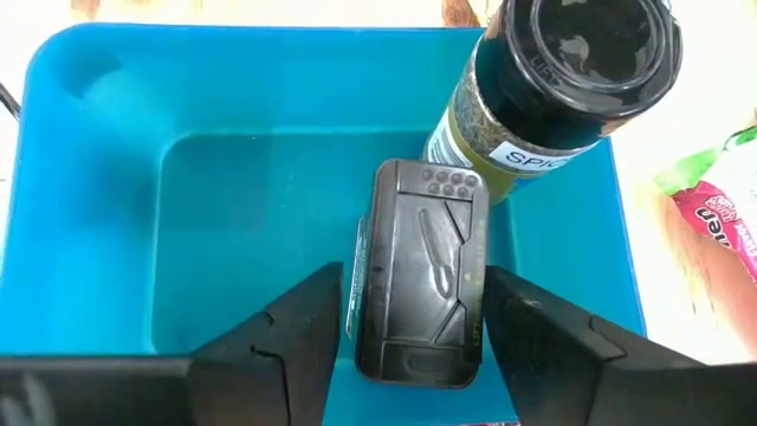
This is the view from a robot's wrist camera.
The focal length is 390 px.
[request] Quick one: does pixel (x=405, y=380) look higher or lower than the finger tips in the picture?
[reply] lower
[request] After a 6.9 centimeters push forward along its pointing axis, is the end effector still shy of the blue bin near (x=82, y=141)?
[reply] no
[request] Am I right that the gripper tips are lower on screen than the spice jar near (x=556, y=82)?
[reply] yes
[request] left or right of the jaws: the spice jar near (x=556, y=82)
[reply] right
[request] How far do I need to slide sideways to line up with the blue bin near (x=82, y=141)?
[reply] 4.5 inches to the left
